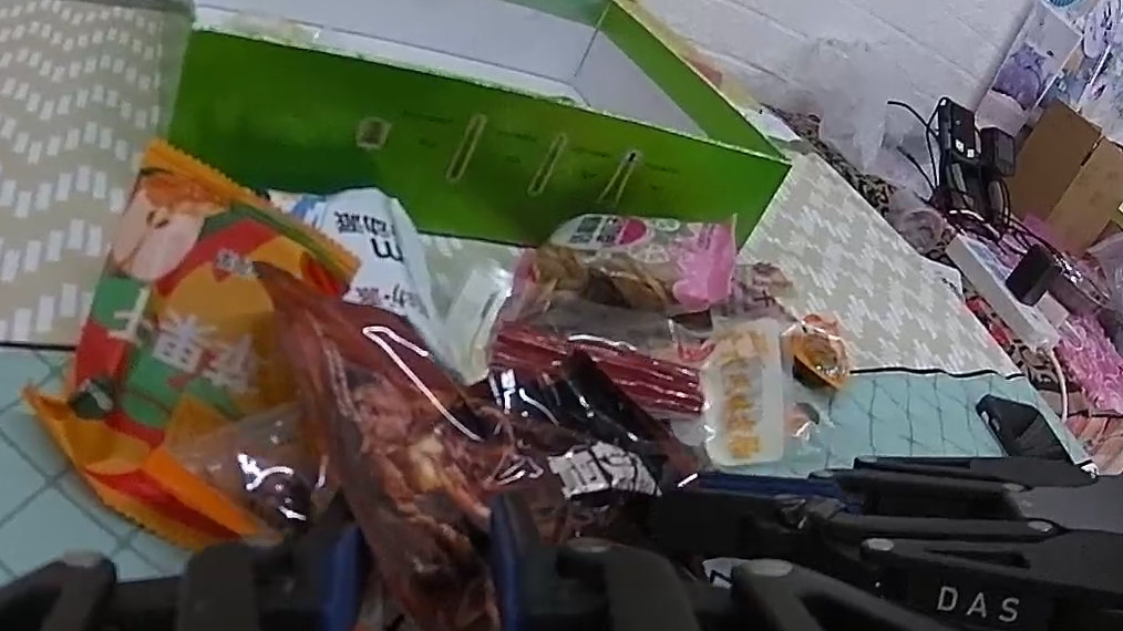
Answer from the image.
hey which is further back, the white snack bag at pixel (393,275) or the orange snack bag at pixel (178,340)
My answer is the white snack bag.
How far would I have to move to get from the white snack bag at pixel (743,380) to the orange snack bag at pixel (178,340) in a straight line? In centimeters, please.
Just about 19 cm.
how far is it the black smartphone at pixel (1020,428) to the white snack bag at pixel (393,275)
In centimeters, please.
Best guess: 39 cm.
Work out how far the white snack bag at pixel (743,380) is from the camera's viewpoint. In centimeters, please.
It's roughly 28 cm from the lens.
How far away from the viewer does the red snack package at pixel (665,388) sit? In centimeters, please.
Approximately 28 cm.
